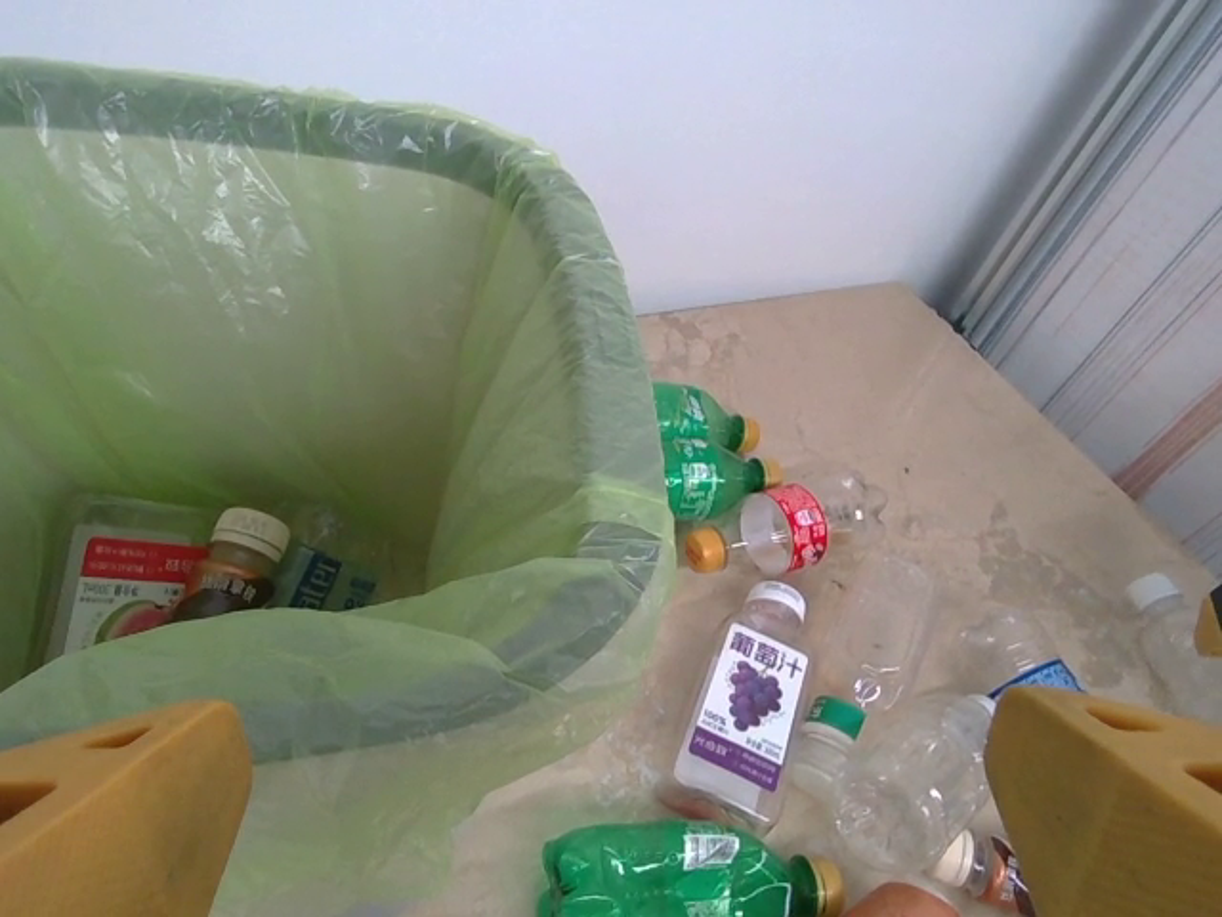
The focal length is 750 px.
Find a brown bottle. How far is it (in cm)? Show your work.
Location: (231, 581)
Edges: (203, 560), (272, 593)
Size in pixels = sqrt((272 - 203)^2 + (593 - 560)^2) = 76 px
Real size: about 3.4 cm
Depth = focal length * real size / size in pixels = 750 * 3.4 / 76 = 33.6 cm
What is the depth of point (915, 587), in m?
0.488
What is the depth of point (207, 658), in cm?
14.0
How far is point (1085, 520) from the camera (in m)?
0.672
